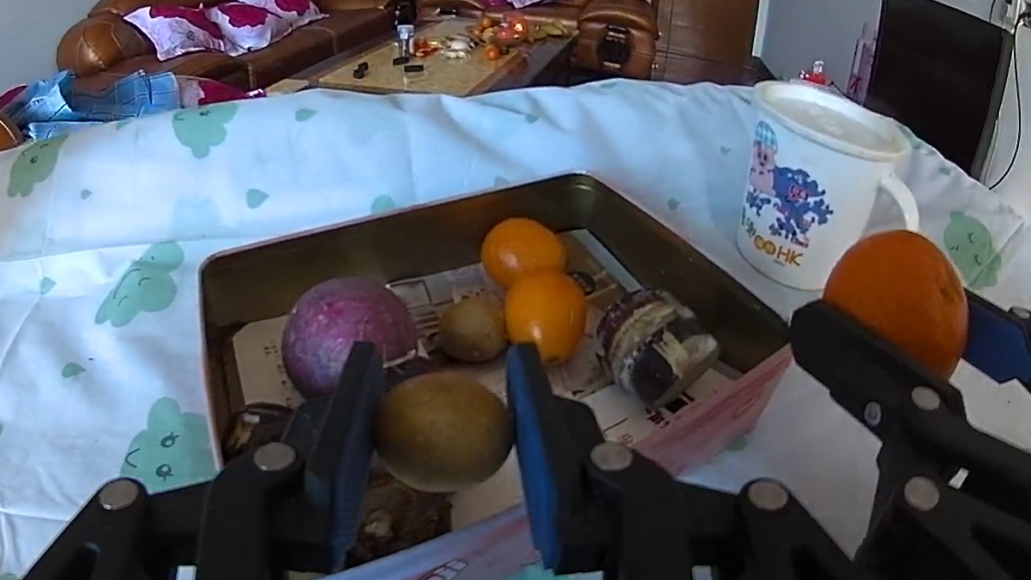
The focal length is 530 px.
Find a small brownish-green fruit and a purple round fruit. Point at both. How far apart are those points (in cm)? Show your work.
Small brownish-green fruit: at (470, 326), depth ≈ 20.9 cm
Purple round fruit: at (341, 311), depth ≈ 17.6 cm
Difference in the image plane ≈ 4.7 cm
Depth difference = 20.9 − 17.6 = 3.3 cm
Straight-line distance = √(difference in the image plane² + depth difference²) = √(4.7² + 3.3²) = 5.7 cm
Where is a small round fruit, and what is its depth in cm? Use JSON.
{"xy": [442, 431], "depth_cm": 9.6}
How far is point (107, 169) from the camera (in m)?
0.284
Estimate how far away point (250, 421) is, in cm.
14.2
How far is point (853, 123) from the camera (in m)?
0.235
